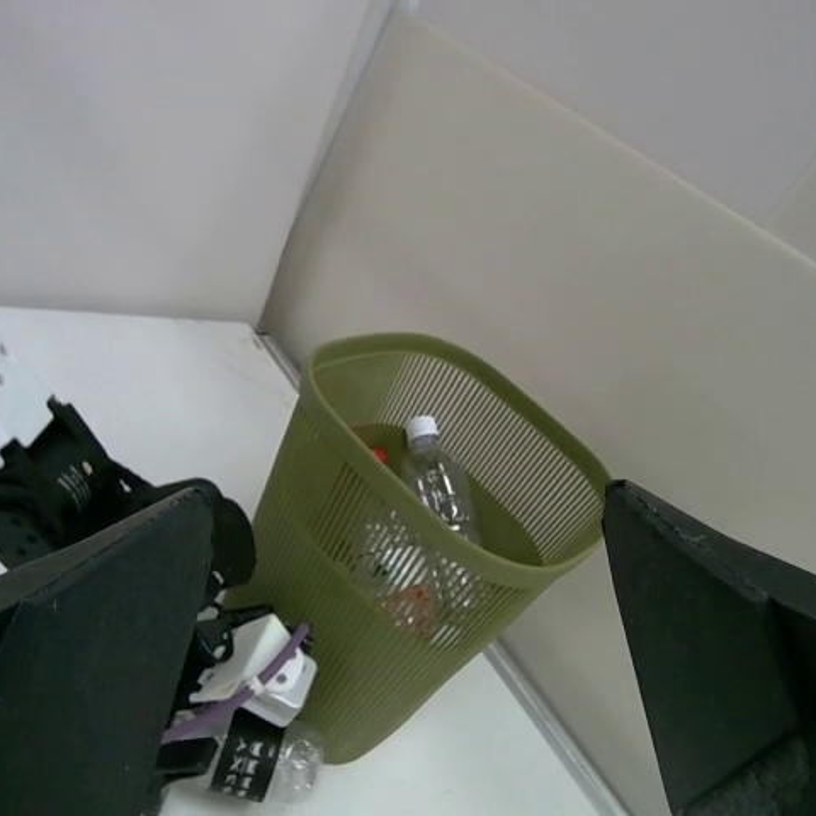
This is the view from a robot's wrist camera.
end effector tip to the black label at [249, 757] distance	17.0 inches
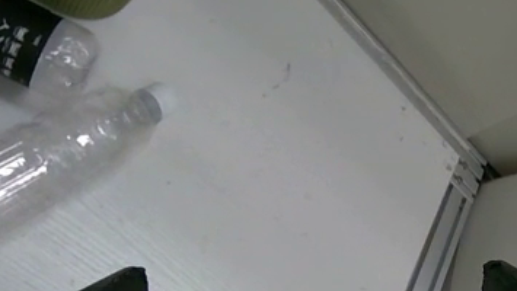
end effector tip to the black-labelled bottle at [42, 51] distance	14.4 inches
